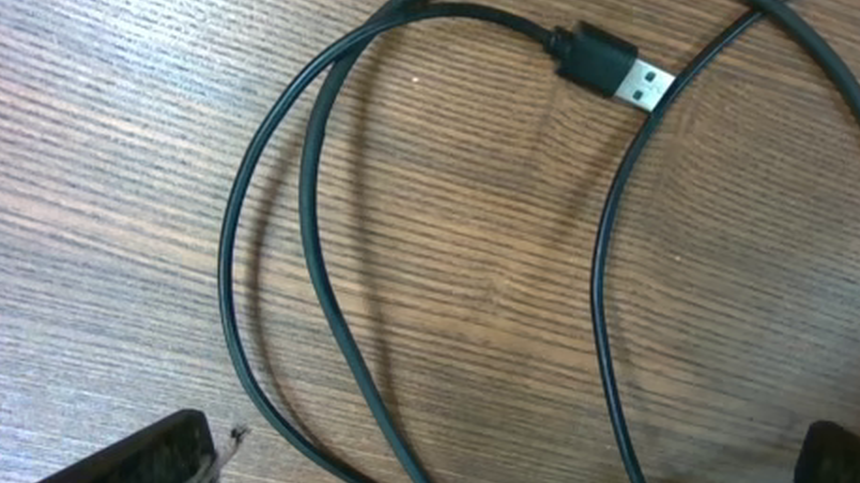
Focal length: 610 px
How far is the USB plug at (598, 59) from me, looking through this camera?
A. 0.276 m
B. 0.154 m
B
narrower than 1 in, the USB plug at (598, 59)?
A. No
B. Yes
B
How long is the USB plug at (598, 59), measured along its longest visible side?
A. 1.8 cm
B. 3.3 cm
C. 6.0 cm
B
